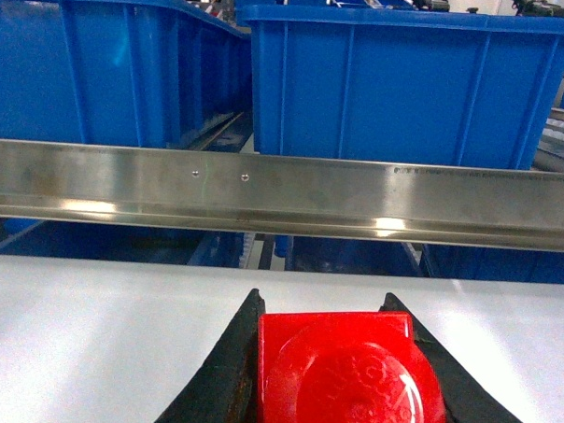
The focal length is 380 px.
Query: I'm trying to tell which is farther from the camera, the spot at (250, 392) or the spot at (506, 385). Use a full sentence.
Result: From the camera's viewpoint, the farther of the spot at (250, 392) and the spot at (506, 385) is the spot at (506, 385).
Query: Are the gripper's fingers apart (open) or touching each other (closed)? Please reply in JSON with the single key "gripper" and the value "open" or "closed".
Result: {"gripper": "open"}
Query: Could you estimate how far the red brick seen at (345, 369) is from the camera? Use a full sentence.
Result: The camera is separated from the red brick seen at (345, 369) by 63 millimeters.
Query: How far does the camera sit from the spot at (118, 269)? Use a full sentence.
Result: In camera coordinates, the spot at (118, 269) has a depth of 517 millimeters.
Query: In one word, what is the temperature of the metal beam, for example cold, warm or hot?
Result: Unknown
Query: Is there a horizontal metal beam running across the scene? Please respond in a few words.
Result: Yes, there is.
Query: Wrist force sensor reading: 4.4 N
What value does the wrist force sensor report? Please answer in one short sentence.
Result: The wrist force sensor reports 4.4 N.
